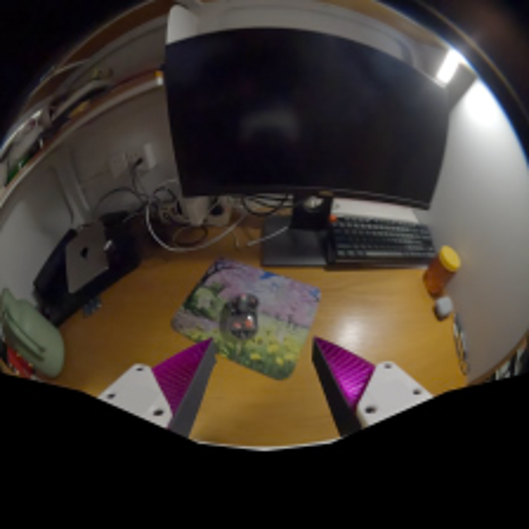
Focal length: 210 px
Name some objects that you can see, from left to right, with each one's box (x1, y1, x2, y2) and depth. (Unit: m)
- white wall outlet: [109, 154, 128, 179], 0.490 m
- white wall outlet: [125, 144, 156, 175], 0.489 m
- colorful floral mouse pad: [172, 260, 321, 380], 0.416 m
- computer mouse: [222, 293, 260, 340], 0.368 m
- black keyboard: [328, 217, 437, 267], 0.463 m

